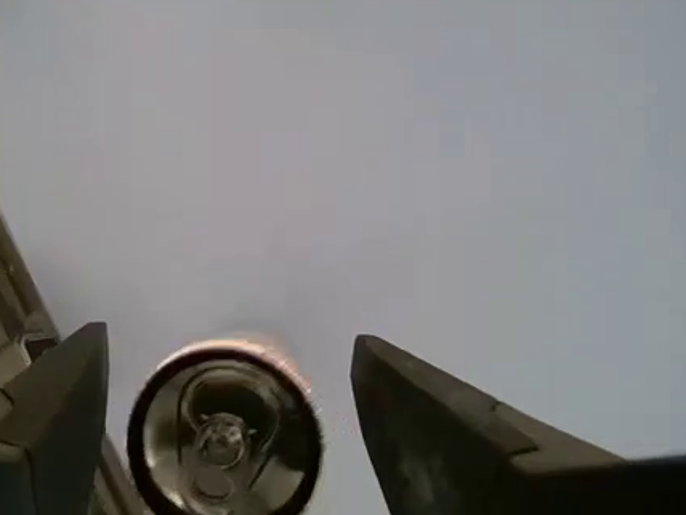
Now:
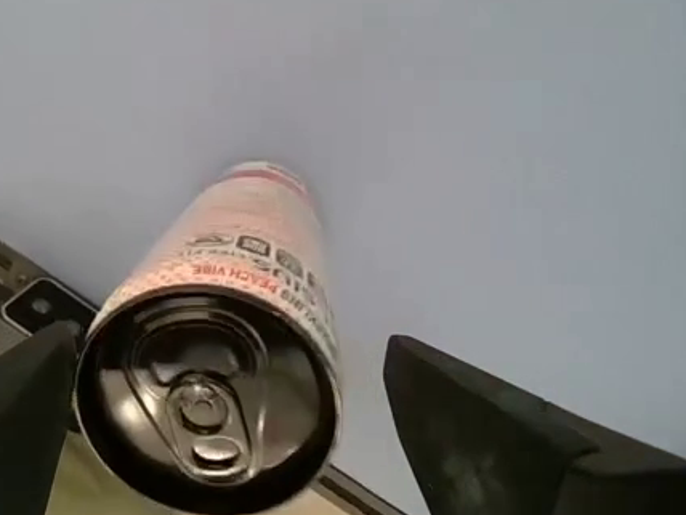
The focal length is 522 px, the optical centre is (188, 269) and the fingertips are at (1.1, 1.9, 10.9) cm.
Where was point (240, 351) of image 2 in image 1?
[265, 416]
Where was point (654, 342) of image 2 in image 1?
out of view
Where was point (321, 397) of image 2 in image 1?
[309, 467]
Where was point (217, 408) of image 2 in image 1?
[231, 451]
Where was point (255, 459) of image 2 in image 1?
[244, 502]
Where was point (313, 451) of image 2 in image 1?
[289, 508]
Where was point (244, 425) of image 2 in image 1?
[247, 471]
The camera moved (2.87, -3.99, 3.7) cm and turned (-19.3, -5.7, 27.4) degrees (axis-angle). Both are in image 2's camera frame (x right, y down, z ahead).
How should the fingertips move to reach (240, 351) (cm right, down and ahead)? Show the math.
In image 1: (265, 416)
Lens distortion: small
Without the rotation = (265, 416) rotated by (19.3, 5.7, -27.4) degrees = (333, 180)
Disparity in y = 180 - 351 = -171 px
Pixels from centre = 180 - 269 = -89 px
Depth = (focal length * move down - pixels from centre * move ahead) / disparity = (522 * (-3.99) - (-89) * 3.7) / (-171) = (-2082.78 - (-329.3)) / (-171) = -1753.48 / (-171) = 10.3 cm
Right of the camera = (x - centre x) * depth / focal length = (240 - 188) * 10.3 / 522 = 1.0 cm
Down from the camera = (y - centre y) * depth / focal length = (351 - 269) * 10.3 / 522 = 1.6 cm
From the fingertips = (right, down, depth) - fingertips = (1.0, 1.6, 10.3) - (1.1, 1.9, 10.9) = (-0.1, -0.3, -0.6) cm
Would the fingertips close on that exact spot? yes
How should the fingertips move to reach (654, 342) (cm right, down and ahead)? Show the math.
In image 1: out of view, so can't triangulate
Depth by eye: about 21.9 cm
Right of the camera: about 19.9 cm
Down from the camera: about 3.1 cm
From the fingertips = (right, down, depth) - fingertips = (19.9, 3.1, 21.9) - (1.1, 1.9, 10.9) = (18.8, 1.2, 11.0) cm
Would the fingertips close on that exact spot? no
